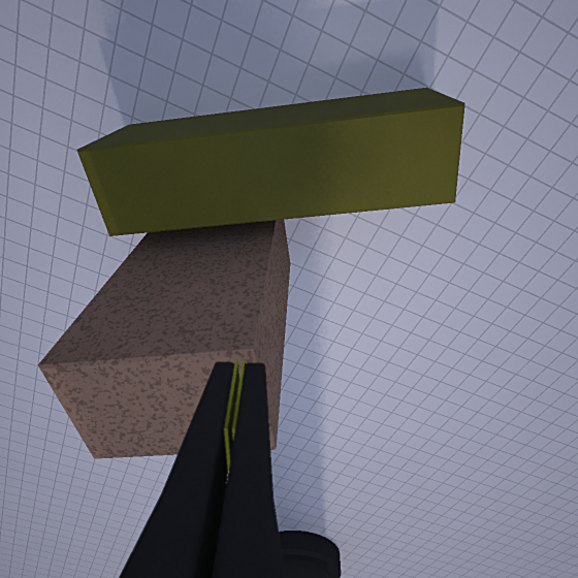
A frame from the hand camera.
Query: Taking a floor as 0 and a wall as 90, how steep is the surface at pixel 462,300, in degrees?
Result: 0 deg
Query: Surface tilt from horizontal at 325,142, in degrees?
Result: 0 deg
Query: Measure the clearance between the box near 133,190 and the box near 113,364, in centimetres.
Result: 0.7 centimeters
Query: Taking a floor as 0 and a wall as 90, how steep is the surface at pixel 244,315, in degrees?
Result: 90 deg
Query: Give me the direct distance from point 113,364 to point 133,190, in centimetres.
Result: 7.9 centimeters
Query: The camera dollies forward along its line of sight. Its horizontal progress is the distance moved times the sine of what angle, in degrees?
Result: 32 deg
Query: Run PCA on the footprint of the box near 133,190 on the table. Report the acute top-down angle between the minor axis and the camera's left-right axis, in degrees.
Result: 80 deg
